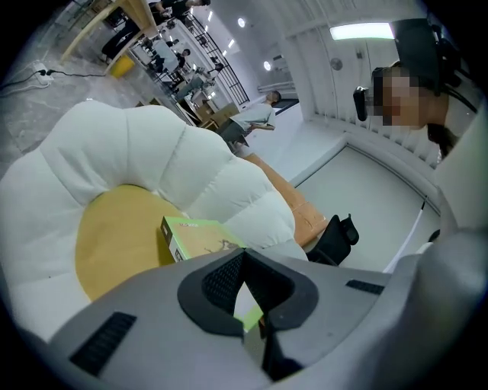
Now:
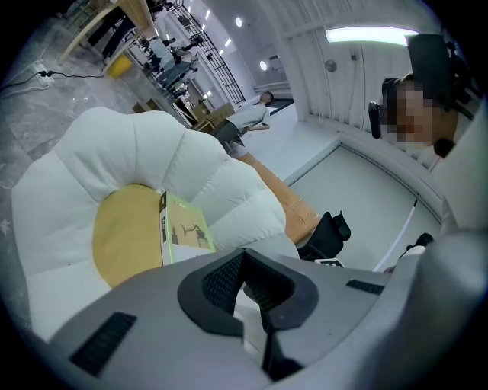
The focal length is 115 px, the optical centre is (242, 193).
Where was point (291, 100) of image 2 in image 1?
[296, 100]
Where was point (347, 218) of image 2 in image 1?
[354, 221]
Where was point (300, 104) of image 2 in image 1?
[306, 104]
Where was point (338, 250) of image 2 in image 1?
[345, 254]
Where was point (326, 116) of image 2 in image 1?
[332, 116]
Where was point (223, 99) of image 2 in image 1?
[226, 99]
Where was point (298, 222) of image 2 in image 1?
[305, 225]
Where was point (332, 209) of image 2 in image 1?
[340, 212]
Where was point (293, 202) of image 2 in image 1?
[299, 204]
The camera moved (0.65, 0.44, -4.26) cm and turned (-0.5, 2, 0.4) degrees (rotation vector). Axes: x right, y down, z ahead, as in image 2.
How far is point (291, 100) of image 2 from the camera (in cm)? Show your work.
In image 1: (296, 100)
Lens distortion: too large to triangulate
Depth by eye: about 415.1 cm
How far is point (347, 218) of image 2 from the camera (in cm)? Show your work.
In image 1: (354, 221)
Lens distortion: too large to triangulate
Depth by eye: about 113.2 cm
